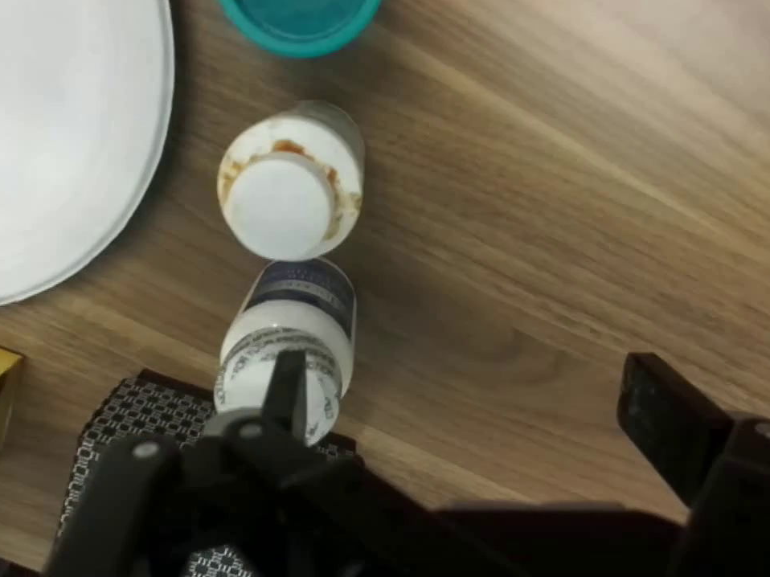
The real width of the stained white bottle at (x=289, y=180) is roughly 1.6 in.
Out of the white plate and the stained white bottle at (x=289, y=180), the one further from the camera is the white plate.
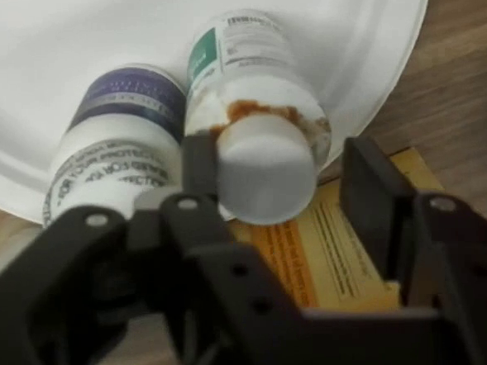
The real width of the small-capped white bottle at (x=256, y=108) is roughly 1.2 in.
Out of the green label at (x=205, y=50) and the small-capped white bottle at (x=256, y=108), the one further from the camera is the green label.
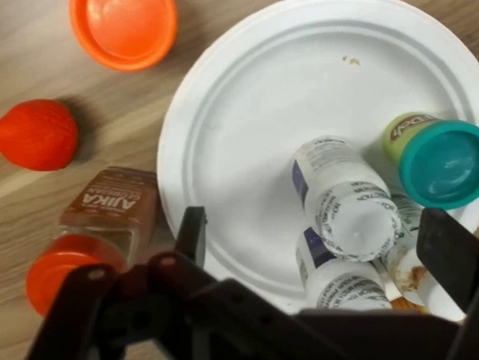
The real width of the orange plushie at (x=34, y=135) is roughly 1.7 in.
